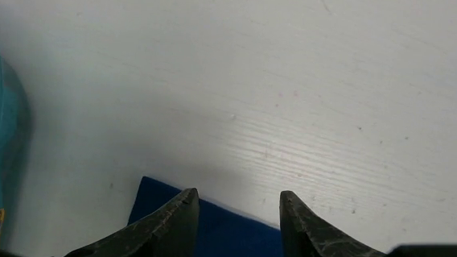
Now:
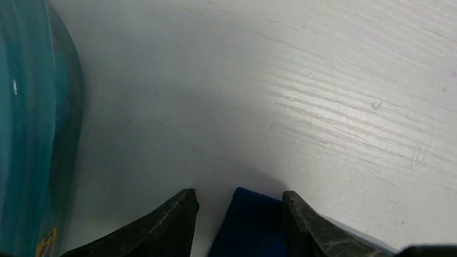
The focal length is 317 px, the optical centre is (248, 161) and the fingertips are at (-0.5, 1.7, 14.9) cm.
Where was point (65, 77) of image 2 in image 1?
[14, 103]
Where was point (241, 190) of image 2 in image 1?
[145, 179]
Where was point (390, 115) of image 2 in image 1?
[243, 124]
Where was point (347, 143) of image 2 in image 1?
[215, 144]
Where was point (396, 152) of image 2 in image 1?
[251, 149]
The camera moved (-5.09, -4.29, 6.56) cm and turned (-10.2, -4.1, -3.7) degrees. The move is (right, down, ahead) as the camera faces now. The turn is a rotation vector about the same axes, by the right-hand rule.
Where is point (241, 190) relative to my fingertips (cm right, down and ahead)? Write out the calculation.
Match in image 1: (145, 179)
Lens distortion: small
Corrected for the turn = (145, 179) rotated by (10.2, 4.1, 3.7) degrees = (170, 117)
Parallax in y = 117 − 190 = -73 px
Pixels from centre = 117 − 161 = -44 px
Depth = (focal length × move down − pixels from centre × move ahead) / parallax = (317 × (-4.29) − (-44) × 6.56) / (-73) = (-1359.93 − (-288.64)) / (-73) = -1071.29 / (-73) = 14.7 cm
Right of the camera = (x − centre x) × depth / focal length = (241 − 248) × 14.7 / 317 = -0.3 cm
Down from the camera = (y − centre y) × depth / focal length = (190 − 161) × 14.7 / 317 = 1.3 cm
From the fingertips = (right, down, depth) − fingertips = (-0.3, 1.3, 14.7) − (-0.5, 1.7, 14.9) = (0.2, -0.4, -0.2) cm
Between the fingers? yes
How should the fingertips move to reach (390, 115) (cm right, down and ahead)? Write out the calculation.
Match in image 1: (243, 124)
Lens distortion: small
Corrected for the turn = (243, 124) rotated by (10.2, 4.1, 3.7) degrees = (270, 65)
Parallax in x = 270 − 390 = -120 px
Pixels from centre = 270 − 248 = 22 px
Depth = (focal length × move right − pixels from centre × move ahead) / parallax = (317 × (-5.09) − 22 × 6.56) / (-120) = (-1613.53 − 144.32) / (-120) = -1757.85 / (-120) = 14.6 cm
Right of the camera = (x − centre x) × depth / focal length = (390 − 248) × 14.6 / 317 = 6.5 cm
Down from the camera = (y − centre y) × depth / focal length = (115 − 161) × 14.6 / 317 = -2.1 cm
From the fingertips = (right, down, depth) − fingertips = (6.5, -2.1, 14.6) − (-0.5, 1.7, 14.9) = (7.0, -3.8, -0.3) cm
Between the fingers? no
